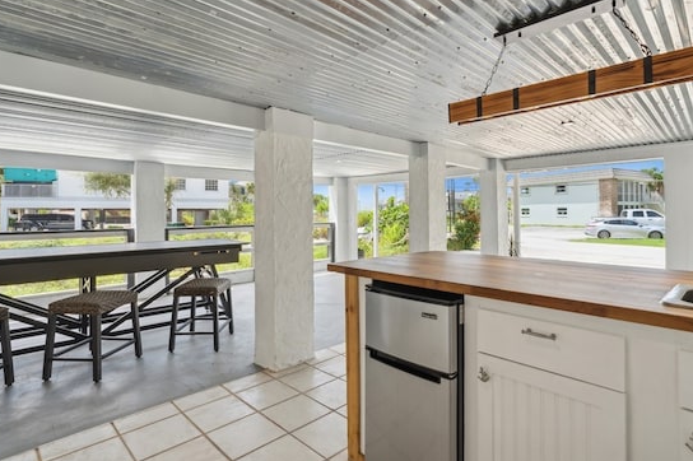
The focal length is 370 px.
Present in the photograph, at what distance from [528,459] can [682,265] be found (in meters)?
5.48

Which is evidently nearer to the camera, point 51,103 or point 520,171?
point 51,103

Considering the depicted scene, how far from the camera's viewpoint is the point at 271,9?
1.80 m

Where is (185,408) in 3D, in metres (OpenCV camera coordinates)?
(-1.12, 1.24, 2.71)

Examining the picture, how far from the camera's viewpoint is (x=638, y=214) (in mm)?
5999

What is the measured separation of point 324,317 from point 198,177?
373cm

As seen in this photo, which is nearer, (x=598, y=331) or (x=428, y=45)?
(x=598, y=331)

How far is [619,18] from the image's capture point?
5.94 feet

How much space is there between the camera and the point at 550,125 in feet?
13.7

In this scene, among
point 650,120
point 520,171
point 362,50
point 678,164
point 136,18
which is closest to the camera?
point 136,18

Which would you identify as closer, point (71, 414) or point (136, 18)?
point (136, 18)

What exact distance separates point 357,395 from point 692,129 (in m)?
5.21

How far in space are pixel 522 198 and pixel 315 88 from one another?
18.3 feet

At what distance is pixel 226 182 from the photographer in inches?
313

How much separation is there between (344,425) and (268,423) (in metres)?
0.49

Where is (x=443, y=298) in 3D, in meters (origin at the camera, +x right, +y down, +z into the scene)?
(0.43, 0.29, 1.60)

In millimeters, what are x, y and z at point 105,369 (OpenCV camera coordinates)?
(-2077, 1201, 3387)

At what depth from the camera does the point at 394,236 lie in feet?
30.0

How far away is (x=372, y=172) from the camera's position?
8.41 metres

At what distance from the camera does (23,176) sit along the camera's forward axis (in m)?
5.62

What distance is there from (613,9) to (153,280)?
14.6 feet

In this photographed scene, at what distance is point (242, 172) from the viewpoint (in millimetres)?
7450

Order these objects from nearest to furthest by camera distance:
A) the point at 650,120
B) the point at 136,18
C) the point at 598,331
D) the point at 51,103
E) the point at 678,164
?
1. the point at 598,331
2. the point at 136,18
3. the point at 51,103
4. the point at 650,120
5. the point at 678,164
